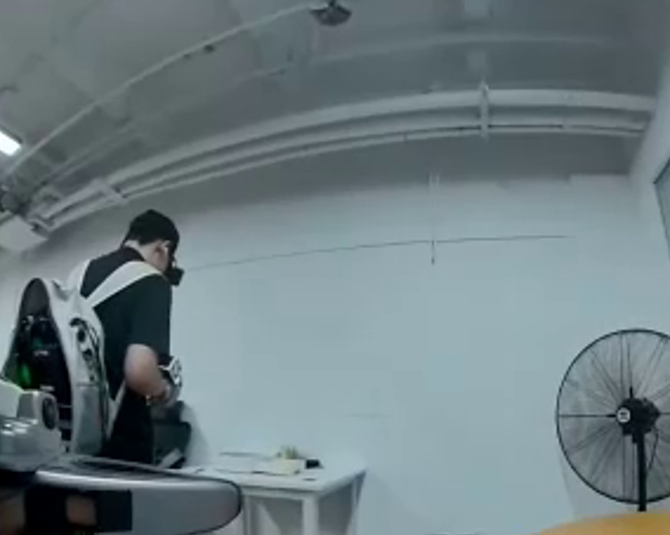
Is the standing fan at (638, 411) located more distant from the camera compared to the point at (251, 321)? Reply YES or NO. NO
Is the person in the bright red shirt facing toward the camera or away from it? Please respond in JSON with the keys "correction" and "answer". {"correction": "The person's shirt is black, not bright red.", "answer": "The person is turned mostly away from the camera."}
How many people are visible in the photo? One person
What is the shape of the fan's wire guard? The fan's wire guard is round.
